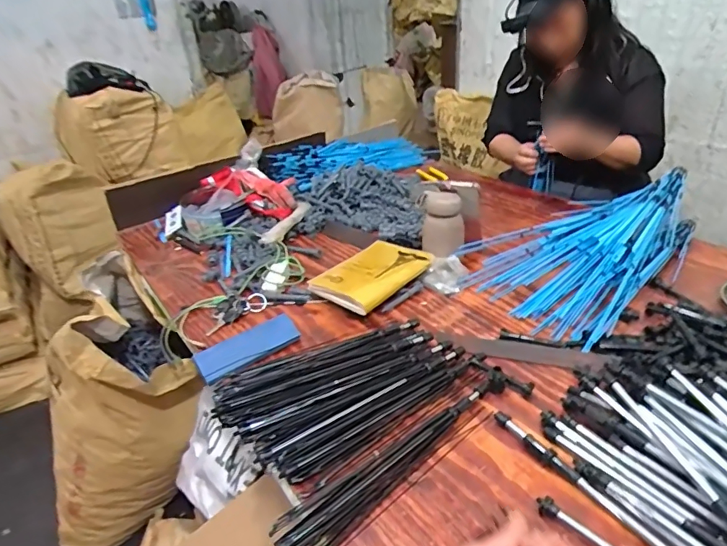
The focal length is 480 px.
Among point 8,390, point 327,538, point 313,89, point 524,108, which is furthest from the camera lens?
point 313,89

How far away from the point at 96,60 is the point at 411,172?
1201 millimetres

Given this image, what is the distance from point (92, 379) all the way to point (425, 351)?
1.942 ft

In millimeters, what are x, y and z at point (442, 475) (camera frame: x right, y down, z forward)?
(92, 235, 559)

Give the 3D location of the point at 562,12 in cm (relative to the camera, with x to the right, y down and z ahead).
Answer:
(44.9, -58.7, 108.5)

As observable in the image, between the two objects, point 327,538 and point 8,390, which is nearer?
point 327,538

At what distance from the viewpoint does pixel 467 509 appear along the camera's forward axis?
521 mm

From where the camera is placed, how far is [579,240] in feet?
2.843

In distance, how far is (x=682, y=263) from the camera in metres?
0.872

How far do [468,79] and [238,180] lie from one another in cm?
141.0

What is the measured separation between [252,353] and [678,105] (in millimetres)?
1572

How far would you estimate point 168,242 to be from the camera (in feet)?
3.606

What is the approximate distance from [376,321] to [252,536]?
0.387 m

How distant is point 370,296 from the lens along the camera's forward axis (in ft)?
2.630

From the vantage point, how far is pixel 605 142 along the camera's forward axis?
1217mm

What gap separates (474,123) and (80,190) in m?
1.473

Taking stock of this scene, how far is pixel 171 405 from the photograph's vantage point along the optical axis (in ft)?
3.379

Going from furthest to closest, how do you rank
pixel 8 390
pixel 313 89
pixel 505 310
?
pixel 313 89 > pixel 8 390 > pixel 505 310

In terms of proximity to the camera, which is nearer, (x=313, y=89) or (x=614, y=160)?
(x=614, y=160)

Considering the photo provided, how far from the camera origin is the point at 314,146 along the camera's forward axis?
1402 mm

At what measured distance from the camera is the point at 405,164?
59.22 inches

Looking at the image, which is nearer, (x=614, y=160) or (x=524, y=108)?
(x=614, y=160)

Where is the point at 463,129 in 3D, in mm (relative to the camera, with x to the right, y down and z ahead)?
(420, -601, 2021)
